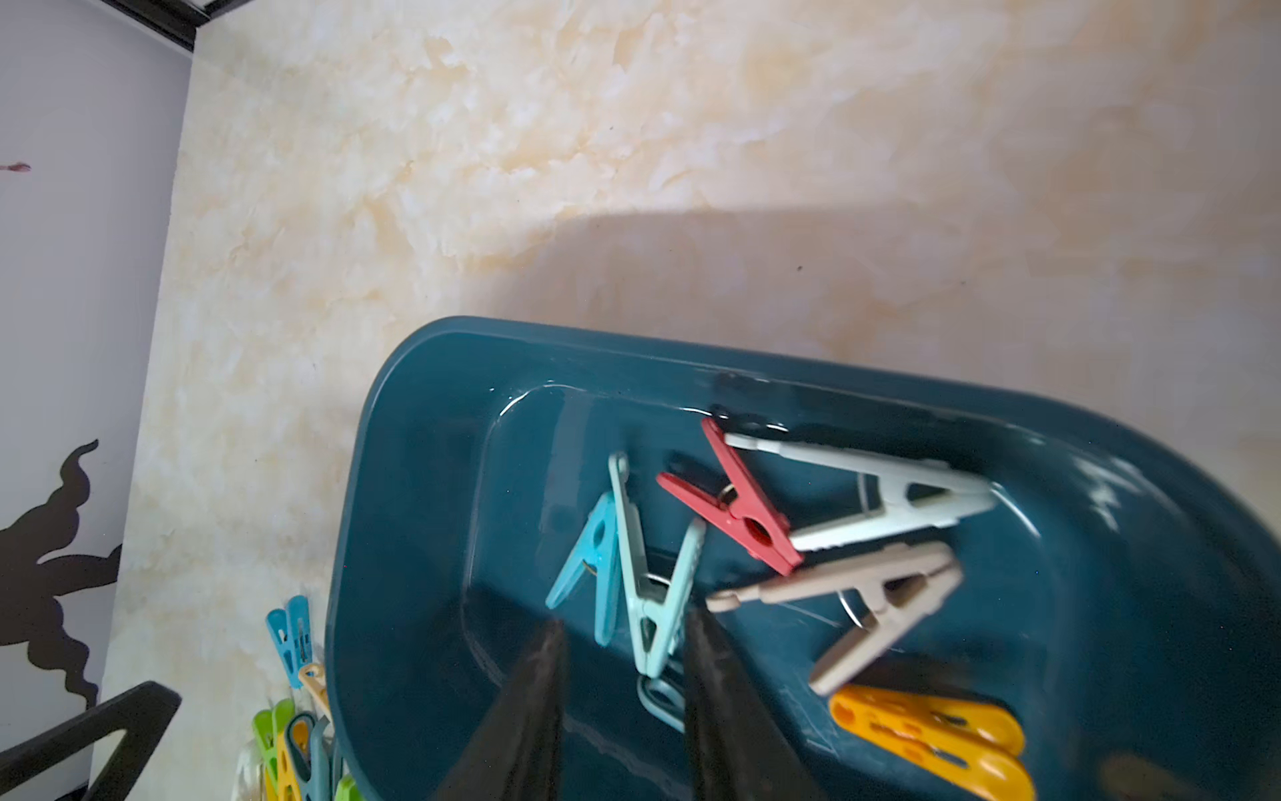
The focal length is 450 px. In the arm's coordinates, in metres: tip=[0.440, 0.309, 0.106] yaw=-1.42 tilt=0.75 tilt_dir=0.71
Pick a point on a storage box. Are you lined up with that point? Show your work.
Storage box: at (389, 444)
Going straight down, the gripper lands at: (730, 567)
Error right in the image ≈ -0.124 m
Error up in the image ≈ 0.043 m
Image right, in the arm's axes = (cos(yaw), sin(yaw)) = (cos(-1.42), sin(-1.42)) = (0.150, -0.989)
Image up, in the arm's axes = (-sin(yaw), cos(yaw)) = (0.989, 0.150)
Move = error right · image right + error up · image up = -0.124 · (0.150, -0.989) + 0.043 · (0.989, 0.150) = (0.024, 0.129) m
Goal = tip + move = (0.440, 0.309) + (0.024, 0.129) = (0.464, 0.438) m
Length of the move = √(0.024² + 0.129²) = 0.131 m
Lined up (within 0.02 m)? 0.131 ≥ 0.02, so no
